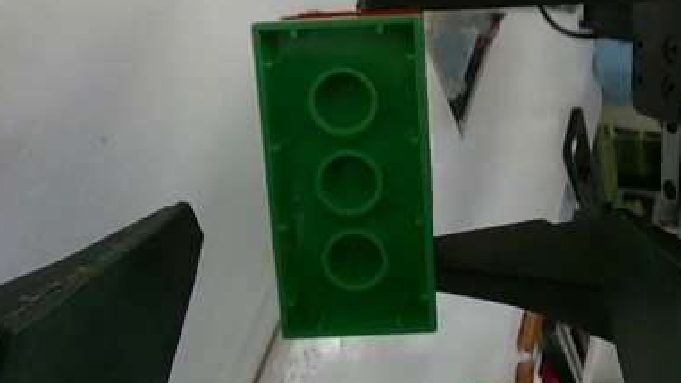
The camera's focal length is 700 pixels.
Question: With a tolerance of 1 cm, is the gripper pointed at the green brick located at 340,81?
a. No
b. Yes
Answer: a. No

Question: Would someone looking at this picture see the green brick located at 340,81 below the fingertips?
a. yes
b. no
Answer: b. no

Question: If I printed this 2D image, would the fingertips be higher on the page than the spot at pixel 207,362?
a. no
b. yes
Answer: b. yes

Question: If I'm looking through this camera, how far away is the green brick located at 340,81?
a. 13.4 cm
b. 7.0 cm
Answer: a. 13.4 cm

